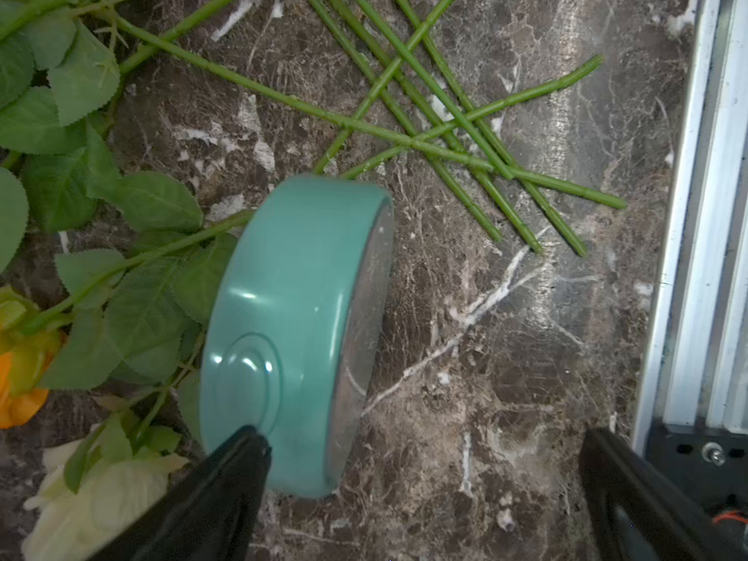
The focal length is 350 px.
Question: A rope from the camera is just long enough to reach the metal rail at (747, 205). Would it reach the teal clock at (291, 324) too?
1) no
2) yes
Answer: 2

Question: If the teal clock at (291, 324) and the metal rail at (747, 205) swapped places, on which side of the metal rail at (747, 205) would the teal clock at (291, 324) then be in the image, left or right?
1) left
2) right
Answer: 2

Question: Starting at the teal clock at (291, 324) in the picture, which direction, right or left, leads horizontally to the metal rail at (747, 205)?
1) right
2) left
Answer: 1

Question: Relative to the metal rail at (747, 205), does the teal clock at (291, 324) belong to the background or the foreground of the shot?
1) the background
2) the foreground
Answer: 2

